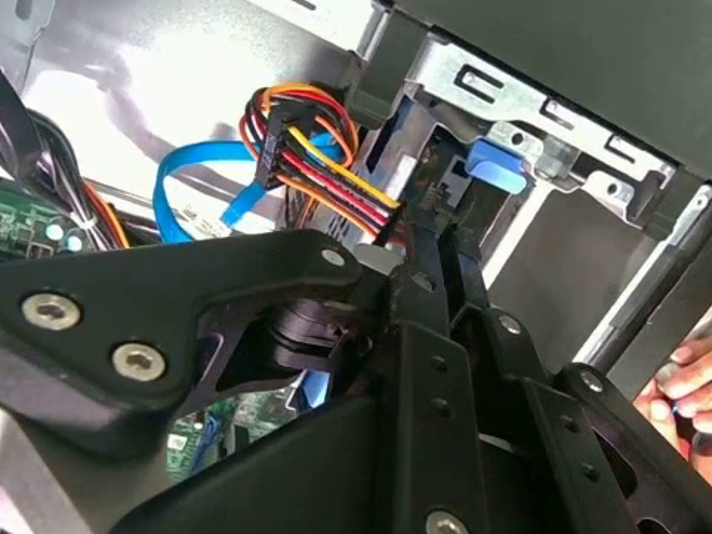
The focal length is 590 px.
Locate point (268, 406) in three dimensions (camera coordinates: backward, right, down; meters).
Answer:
(-0.372, -0.055, 0.088)

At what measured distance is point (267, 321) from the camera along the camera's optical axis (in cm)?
11.2

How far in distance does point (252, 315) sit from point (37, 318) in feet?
0.113

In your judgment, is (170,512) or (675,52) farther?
(675,52)

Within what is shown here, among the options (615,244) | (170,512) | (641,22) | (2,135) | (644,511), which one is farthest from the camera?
(615,244)

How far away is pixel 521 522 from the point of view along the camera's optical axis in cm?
8.0

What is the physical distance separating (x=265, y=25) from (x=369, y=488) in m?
0.258

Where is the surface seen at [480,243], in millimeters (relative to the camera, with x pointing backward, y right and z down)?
(-178, 38, -7)

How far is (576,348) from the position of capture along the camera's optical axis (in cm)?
19.0

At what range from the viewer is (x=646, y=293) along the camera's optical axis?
0.178 m

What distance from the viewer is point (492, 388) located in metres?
0.110

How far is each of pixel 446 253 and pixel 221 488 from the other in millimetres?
96

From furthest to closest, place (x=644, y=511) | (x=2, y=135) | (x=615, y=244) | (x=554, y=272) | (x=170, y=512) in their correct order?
(x=554, y=272), (x=615, y=244), (x=2, y=135), (x=644, y=511), (x=170, y=512)

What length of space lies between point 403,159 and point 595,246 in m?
0.097

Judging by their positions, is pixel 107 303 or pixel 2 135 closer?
pixel 107 303

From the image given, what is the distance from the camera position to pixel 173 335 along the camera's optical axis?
0.079 metres

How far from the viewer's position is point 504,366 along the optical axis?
111 millimetres

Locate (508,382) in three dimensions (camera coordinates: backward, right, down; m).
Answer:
(-0.107, 0.028, 0.021)

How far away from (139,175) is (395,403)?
26.0cm

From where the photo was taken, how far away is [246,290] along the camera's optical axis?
95mm

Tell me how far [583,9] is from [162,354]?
116mm

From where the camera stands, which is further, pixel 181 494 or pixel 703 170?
pixel 703 170

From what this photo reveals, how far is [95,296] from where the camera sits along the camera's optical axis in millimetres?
80
